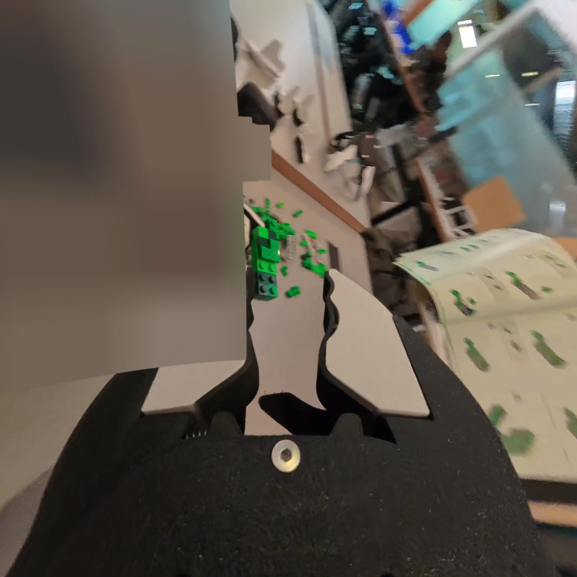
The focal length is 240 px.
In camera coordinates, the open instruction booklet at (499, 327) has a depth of 34.3 cm.
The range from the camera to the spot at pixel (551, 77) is 328.9 cm.
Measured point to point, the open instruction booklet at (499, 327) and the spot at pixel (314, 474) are 41.8 cm apart.
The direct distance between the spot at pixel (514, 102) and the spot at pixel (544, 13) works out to 126.2 cm.
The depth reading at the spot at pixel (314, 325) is 43.6 cm.
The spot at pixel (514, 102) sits 352.3 cm from the camera.
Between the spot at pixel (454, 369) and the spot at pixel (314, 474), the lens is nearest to the spot at pixel (314, 474).
